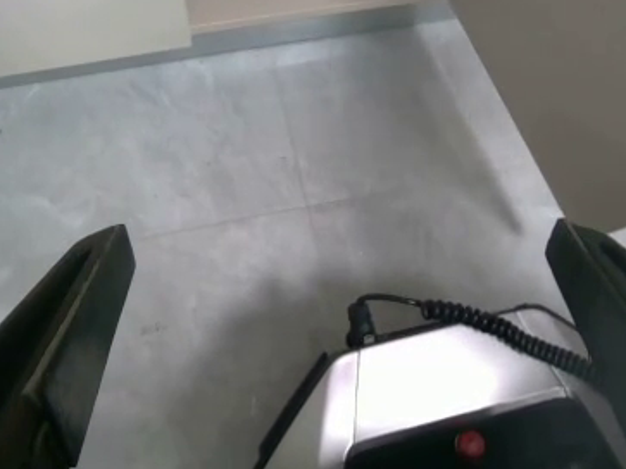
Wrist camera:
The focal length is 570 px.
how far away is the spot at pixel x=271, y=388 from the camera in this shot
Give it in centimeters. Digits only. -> 78
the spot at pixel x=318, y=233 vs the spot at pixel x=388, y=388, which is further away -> spot at pixel x=318, y=233
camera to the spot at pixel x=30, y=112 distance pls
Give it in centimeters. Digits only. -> 84
